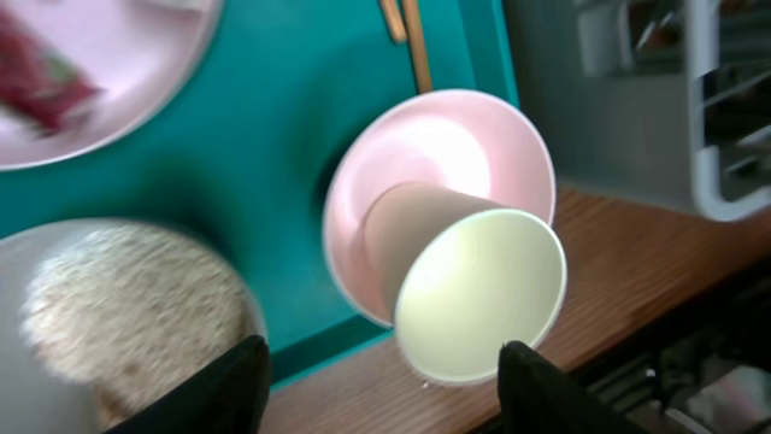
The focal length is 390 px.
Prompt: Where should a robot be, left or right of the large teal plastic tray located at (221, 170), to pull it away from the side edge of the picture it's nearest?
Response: right

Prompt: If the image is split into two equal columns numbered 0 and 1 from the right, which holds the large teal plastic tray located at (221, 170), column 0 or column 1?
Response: column 1

